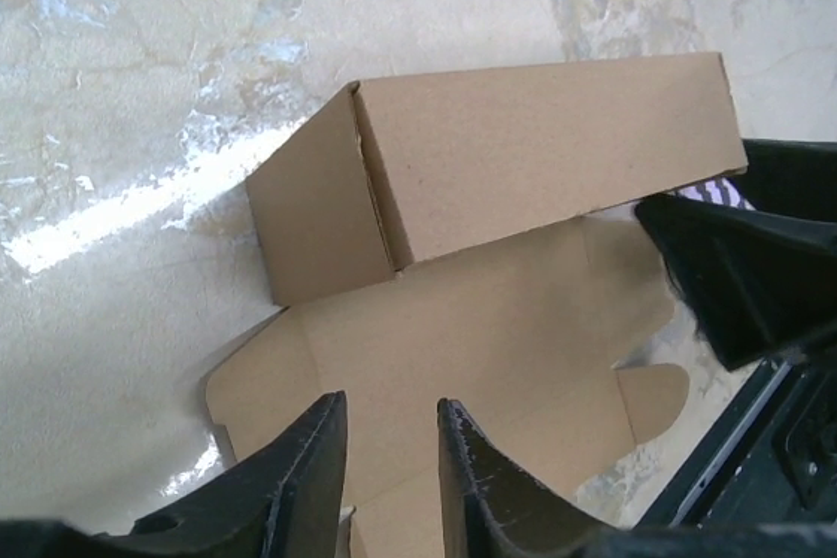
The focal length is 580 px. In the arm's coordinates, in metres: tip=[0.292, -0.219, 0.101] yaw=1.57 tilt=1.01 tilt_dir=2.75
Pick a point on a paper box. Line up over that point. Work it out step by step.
Paper box: pixel (513, 327)
Where the gripper would land: (277, 384)
Error right in the picture: about 0.122 m
Error up in the picture: about 0.025 m
Picture right, in the arm's axes = (cos(yaw), sin(yaw)) = (cos(1.57), sin(1.57)) = (0.001, 1.000)
Picture up, in the arm's axes = (-sin(yaw), cos(yaw)) = (-1.000, 0.001)
Move = error right * picture right + error up * picture up = 0.122 * (0.001, 1.000) + 0.025 * (-1.000, 0.001) = (-0.025, 0.122) m
New position = tip + move = (0.292, -0.219) + (-0.025, 0.122) = (0.267, -0.097) m
Length of the move = sqrt((-0.025)^2 + 0.122^2) = 0.125 m
Lined up before the move (within 0.02 m)? 0.125 >= 0.02, so no
